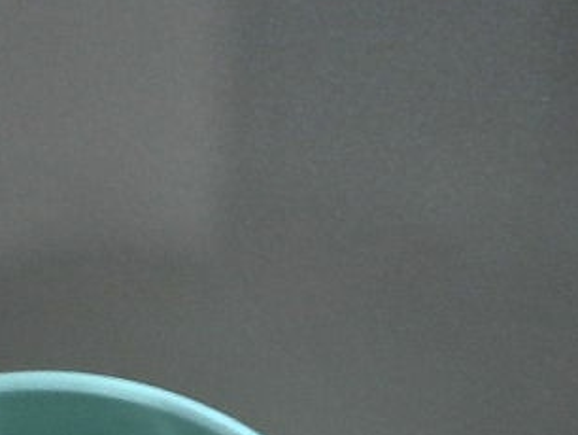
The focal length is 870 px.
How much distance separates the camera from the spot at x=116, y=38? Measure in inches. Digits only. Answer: 8.1
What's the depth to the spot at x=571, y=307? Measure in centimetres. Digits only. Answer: 19.2
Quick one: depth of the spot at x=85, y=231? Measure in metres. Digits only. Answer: 0.203
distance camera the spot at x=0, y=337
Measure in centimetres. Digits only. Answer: 20.3
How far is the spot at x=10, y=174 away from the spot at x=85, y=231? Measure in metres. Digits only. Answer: 0.022
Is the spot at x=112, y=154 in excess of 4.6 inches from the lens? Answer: Yes
